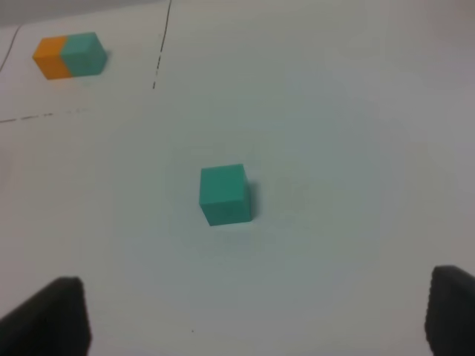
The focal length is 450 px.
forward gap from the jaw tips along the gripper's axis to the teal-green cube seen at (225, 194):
0.27 m
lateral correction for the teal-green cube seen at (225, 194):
left
